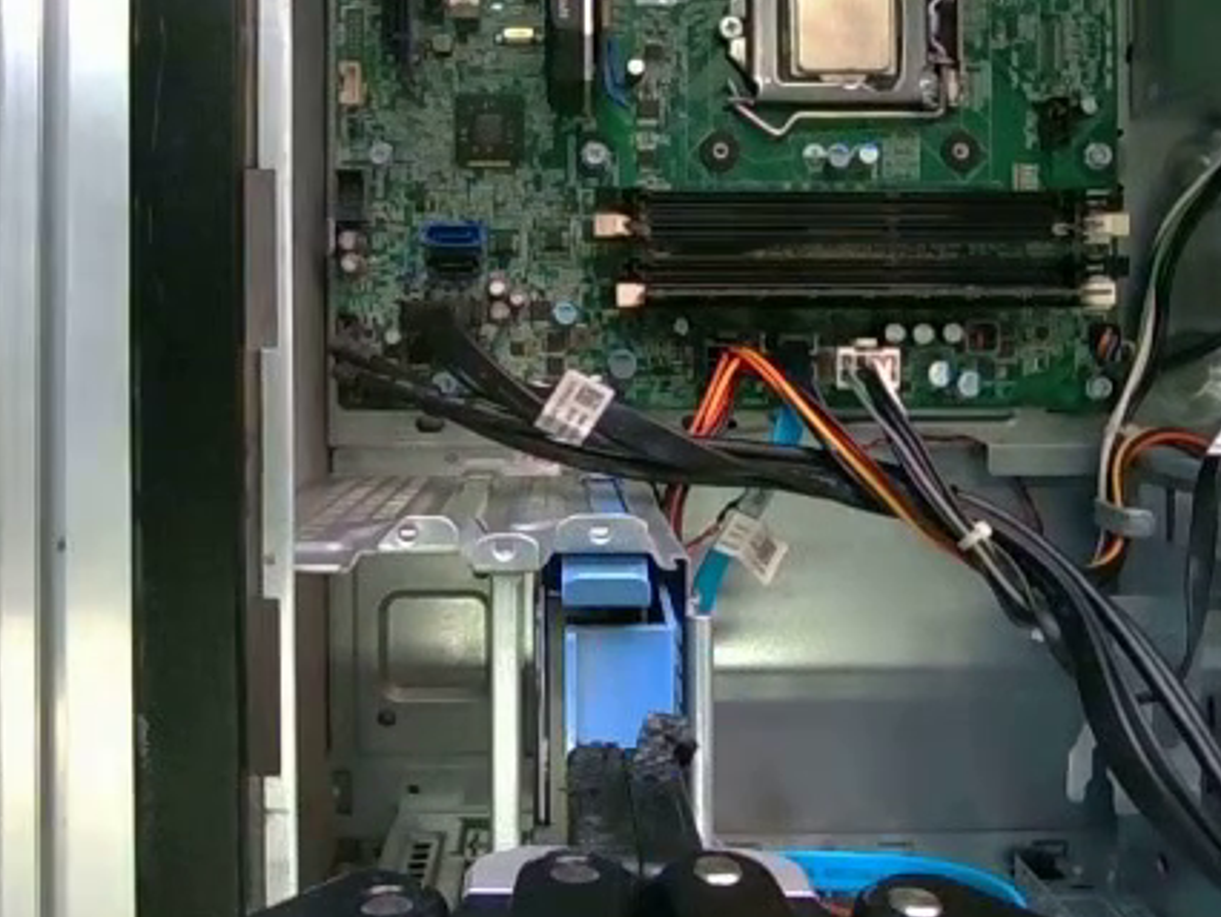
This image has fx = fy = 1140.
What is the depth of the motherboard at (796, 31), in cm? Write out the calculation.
Actual size ≈ 24.3 cm
Edge pixels: (336, 31), (1119, 31)
Apparent size = 1119 - 336 = 783 px
Depth = focal length · actual size / apparent size = 1140 · 24.3 / 783 = 35.4 cm
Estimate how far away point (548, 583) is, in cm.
21.6
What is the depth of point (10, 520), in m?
0.370
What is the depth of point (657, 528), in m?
0.245
